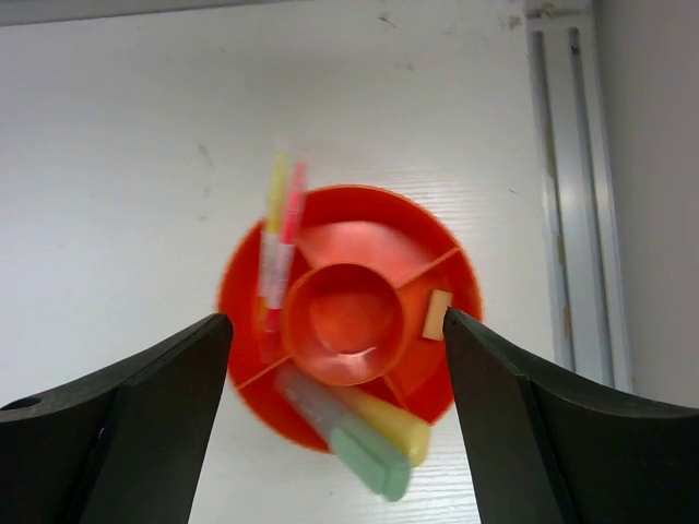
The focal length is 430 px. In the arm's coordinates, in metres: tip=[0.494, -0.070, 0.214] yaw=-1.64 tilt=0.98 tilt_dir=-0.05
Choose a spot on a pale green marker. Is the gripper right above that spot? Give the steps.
Pale green marker: at (367, 450)
Where the gripper would land: (352, 315)
Offset right in the image ~ 0.010 m
Offset up in the image ~ -0.065 m
Image right, in the arm's axes = (cos(yaw), sin(yaw)) = (cos(-1.64), sin(-1.64)) = (-0.069, -0.998)
Image up, in the arm's axes = (-sin(yaw), cos(yaw)) = (0.998, -0.069)
Move = offset right * image right + offset up * image up = 0.010 * (-0.069, -0.998) + (-0.065) * (0.998, -0.069) = (-0.066, -0.005) m
Goal = tip + move = (0.494, -0.070) + (-0.066, -0.005) = (0.428, -0.075) m
Distance to move = sqrt((-0.066)**2 + (-0.005)**2) = 0.066 m
Lined up (within 0.02 m)? 0.066 >= 0.02, so no
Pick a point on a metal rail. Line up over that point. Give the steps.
Metal rail: at (573, 187)
Where the gripper would land: (352, 315)
Offset right in the image ~ 0.177 m
Offset up in the image ~ 0.099 m
Image right, in the arm's axes = (cos(yaw), sin(yaw)) = (cos(-1.64), sin(-1.64)) = (-0.069, -0.998)
Image up, in the arm's axes = (-sin(yaw), cos(yaw)) = (0.998, -0.069)
Move = offset right * image right + offset up * image up = 0.177 * (-0.069, -0.998) + 0.099 * (0.998, -0.069) = (0.087, -0.183) m
Goal = tip + move = (0.494, -0.070) + (0.087, -0.183) = (0.581, -0.253) m
Distance to move = sqrt(0.087**2 + (-0.183)**2) = 0.203 m
Lined up before the move (within 0.02 m)? 0.203 >= 0.02, so no
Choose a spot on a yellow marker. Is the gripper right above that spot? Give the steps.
Yellow marker: at (395, 423)
Where the gripper would land: (352, 315)
Offset right in the image ~ 0.025 m
Offset up in the image ~ -0.053 m
Image right, in the arm's axes = (cos(yaw), sin(yaw)) = (cos(-1.64), sin(-1.64)) = (-0.069, -0.998)
Image up, in the arm's axes = (-sin(yaw), cos(yaw)) = (0.998, -0.069)
Move = offset right * image right + offset up * image up = 0.025 * (-0.069, -0.998) + (-0.053) * (0.998, -0.069) = (-0.055, -0.021) m
Goal = tip + move = (0.494, -0.070) + (-0.055, -0.021) = (0.439, -0.091) m
Distance to move = sqrt((-0.055)**2 + (-0.021)**2) = 0.059 m
Lined up (within 0.02 m)? 0.059 >= 0.02, so no
